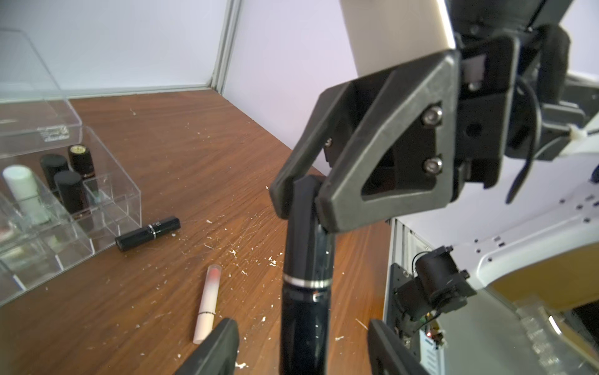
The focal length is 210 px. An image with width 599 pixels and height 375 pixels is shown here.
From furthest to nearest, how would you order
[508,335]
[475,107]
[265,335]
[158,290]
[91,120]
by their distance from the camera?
[508,335] → [91,120] → [265,335] → [158,290] → [475,107]

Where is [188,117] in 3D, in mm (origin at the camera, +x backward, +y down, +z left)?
(-523, -199, 277)

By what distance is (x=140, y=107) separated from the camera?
0.467 m

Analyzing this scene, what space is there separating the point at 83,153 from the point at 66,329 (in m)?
0.177

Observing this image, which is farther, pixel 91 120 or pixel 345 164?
pixel 91 120

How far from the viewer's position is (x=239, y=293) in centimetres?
30.8

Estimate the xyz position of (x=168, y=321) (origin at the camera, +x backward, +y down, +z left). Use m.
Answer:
(-0.249, 0.130, 0.155)

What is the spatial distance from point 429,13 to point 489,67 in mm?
35

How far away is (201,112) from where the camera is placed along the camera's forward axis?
56.5 centimetres

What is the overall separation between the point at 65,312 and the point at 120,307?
0.146ft

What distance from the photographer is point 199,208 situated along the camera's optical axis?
0.368 meters

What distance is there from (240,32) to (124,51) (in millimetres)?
303

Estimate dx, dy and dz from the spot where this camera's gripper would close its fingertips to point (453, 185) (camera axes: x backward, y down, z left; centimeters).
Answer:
(-1.3, -5.9, -7.9)

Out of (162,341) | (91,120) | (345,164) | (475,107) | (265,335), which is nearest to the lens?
(345,164)

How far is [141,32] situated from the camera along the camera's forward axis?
0.456 meters

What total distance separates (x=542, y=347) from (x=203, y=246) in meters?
0.875

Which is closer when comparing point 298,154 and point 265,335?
point 298,154

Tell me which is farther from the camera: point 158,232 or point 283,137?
point 283,137

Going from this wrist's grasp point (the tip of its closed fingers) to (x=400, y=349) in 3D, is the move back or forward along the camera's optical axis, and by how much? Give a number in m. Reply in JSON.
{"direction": "back", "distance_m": 0.024}

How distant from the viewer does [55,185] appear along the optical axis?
9.05 inches

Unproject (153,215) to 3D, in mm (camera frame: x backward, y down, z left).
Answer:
(-323, 17, 224)

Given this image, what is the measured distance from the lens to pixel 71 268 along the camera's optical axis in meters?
0.239

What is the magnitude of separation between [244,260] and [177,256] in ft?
0.316

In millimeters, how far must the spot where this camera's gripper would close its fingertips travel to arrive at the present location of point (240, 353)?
220

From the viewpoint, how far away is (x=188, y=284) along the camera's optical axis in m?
0.284

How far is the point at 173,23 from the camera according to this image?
498mm

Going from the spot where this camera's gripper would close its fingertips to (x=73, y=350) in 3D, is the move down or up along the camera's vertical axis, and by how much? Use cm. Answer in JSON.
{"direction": "down", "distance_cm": 8.1}
